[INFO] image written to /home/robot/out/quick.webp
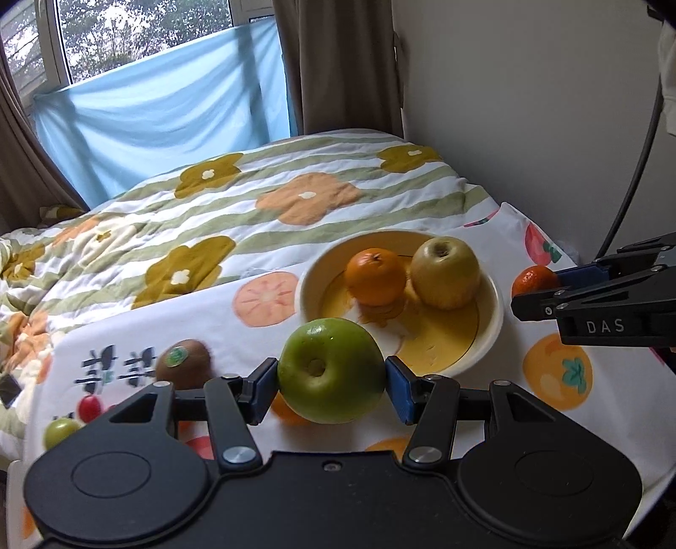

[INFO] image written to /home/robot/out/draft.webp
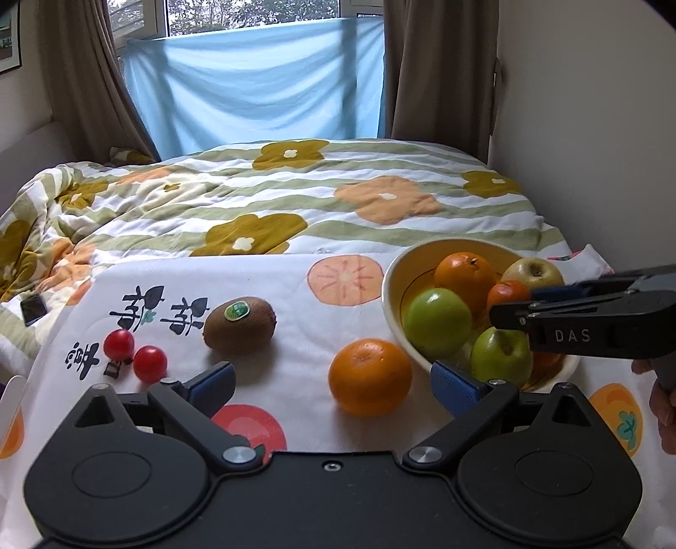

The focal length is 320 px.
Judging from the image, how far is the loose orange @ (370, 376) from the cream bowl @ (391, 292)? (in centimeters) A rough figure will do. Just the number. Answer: 10
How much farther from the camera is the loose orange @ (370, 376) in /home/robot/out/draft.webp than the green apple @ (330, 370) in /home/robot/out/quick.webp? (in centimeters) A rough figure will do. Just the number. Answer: 7
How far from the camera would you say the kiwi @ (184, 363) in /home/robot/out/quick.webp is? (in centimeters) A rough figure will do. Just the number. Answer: 26
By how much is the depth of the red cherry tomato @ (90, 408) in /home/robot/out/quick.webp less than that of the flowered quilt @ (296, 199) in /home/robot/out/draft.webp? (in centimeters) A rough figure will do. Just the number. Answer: 58
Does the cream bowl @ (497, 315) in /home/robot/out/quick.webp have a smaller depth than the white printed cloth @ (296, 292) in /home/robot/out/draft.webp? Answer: Yes.
